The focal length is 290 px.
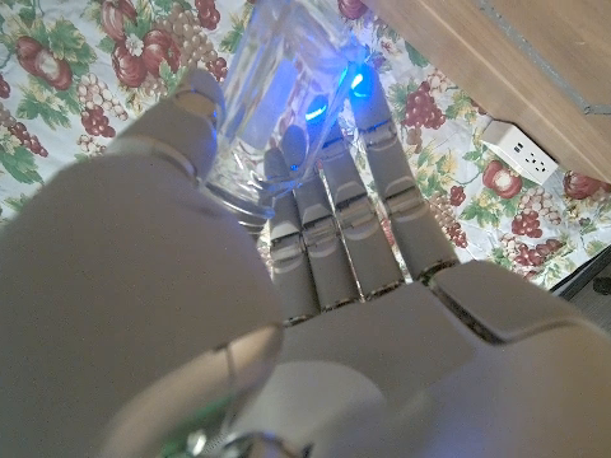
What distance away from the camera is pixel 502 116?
515mm

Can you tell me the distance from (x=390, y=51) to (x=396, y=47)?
0.013 metres

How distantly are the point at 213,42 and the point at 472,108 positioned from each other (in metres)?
0.510

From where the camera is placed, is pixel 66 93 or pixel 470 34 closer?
pixel 470 34

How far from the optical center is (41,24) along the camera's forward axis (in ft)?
1.814

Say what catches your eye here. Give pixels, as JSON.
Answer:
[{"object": "glass salt shaker", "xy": [271, 88]}]

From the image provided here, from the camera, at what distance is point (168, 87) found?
1.856 ft

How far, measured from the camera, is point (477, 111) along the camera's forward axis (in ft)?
1.820

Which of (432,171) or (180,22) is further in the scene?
(432,171)

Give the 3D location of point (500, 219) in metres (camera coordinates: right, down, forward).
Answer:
(0.455, -0.020, 0.621)

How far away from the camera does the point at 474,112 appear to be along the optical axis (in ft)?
1.824

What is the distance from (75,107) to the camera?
59.5 centimetres

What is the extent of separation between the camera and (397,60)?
0.529 m

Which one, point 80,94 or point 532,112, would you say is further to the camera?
point 80,94

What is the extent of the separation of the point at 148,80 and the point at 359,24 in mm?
400

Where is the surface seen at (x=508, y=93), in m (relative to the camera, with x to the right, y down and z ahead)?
(0.313, -0.191, 0.413)

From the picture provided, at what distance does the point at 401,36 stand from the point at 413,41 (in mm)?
26

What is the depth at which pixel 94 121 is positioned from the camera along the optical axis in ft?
1.974
